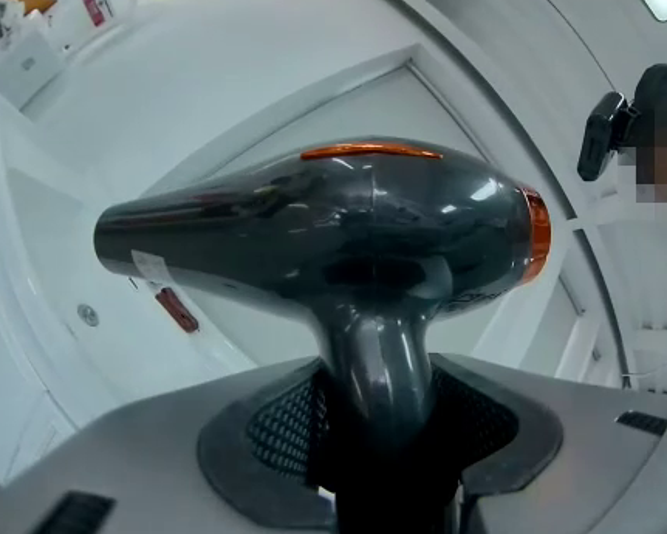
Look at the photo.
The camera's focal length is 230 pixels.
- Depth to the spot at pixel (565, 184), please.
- Approximately 108.6 cm
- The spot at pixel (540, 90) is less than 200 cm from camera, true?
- Yes
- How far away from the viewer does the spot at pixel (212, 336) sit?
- Approximately 72.1 cm
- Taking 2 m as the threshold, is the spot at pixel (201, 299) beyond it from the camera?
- No
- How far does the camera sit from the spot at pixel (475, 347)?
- Approximately 119.1 cm
